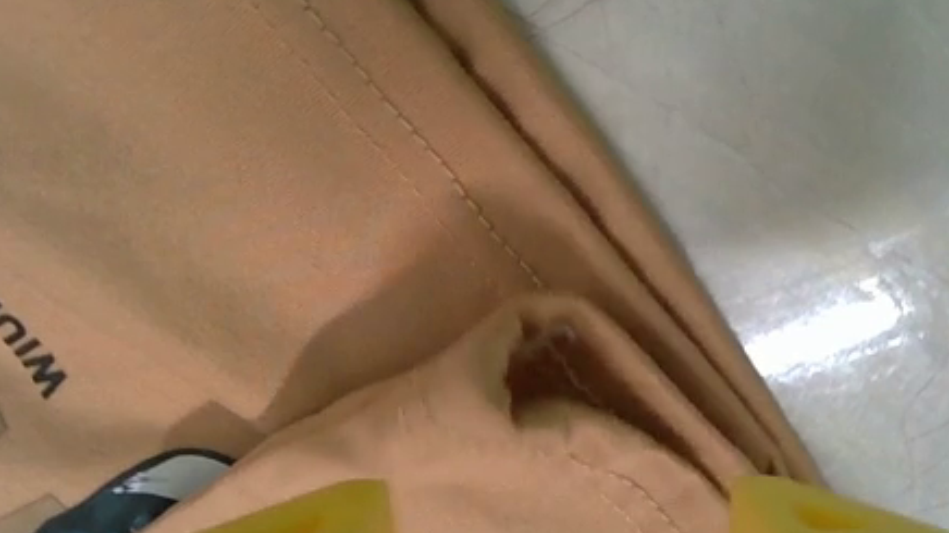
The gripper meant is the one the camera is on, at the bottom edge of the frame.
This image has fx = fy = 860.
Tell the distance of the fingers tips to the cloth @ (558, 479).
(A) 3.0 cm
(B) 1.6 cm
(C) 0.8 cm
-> A
